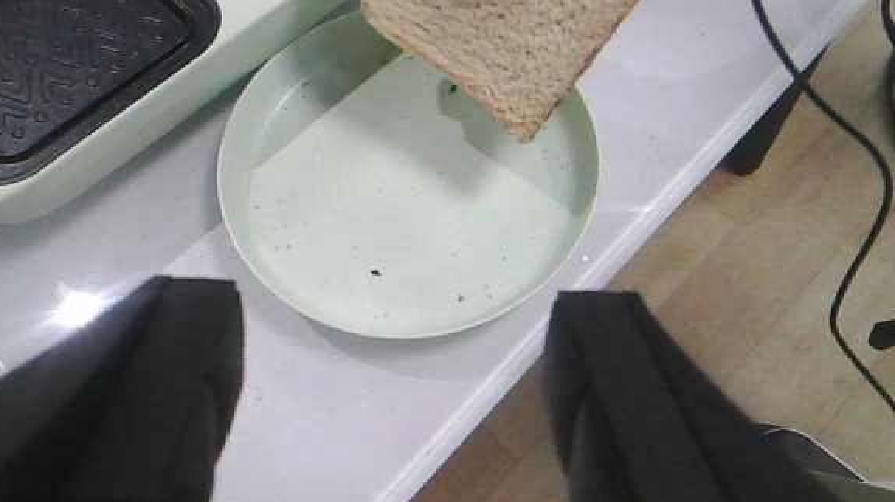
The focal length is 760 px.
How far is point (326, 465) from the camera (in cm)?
32.2
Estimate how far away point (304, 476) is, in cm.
32.1
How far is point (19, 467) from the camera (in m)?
0.069
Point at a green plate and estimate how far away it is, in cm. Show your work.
Location: (387, 208)
Endpoints: (226, 128), (569, 250)
Apparent span = √((569 − 226)² + (250 − 128)²) = 364 px
Physical span ≈ 17.7 cm
Depth = focal length × physical span ÷ apparent span = 760 × 17.7 ÷ 364 = 37.0 cm
